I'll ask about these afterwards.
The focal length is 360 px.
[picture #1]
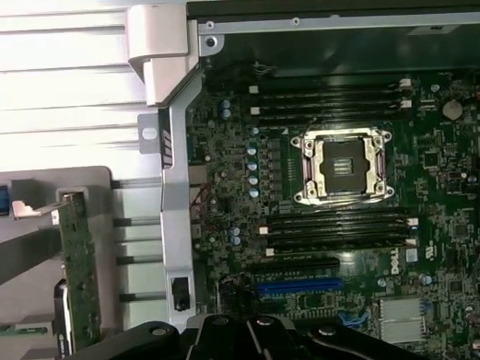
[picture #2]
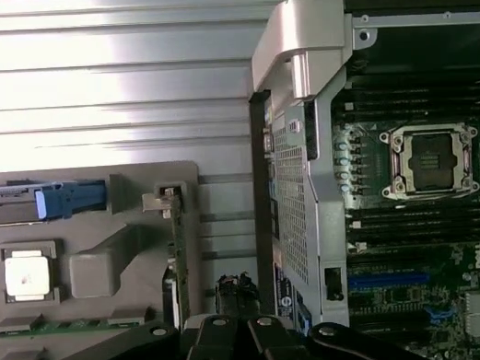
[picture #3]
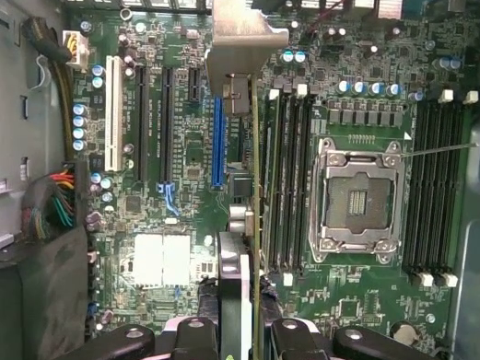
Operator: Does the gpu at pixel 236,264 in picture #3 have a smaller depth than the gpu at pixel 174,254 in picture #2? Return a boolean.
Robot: True
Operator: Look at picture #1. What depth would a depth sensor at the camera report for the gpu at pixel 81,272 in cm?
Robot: About 31.1 centimetres.
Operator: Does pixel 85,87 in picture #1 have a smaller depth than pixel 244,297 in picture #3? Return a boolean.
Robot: False
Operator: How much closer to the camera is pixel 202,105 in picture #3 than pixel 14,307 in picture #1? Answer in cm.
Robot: 6.8 centimetres.
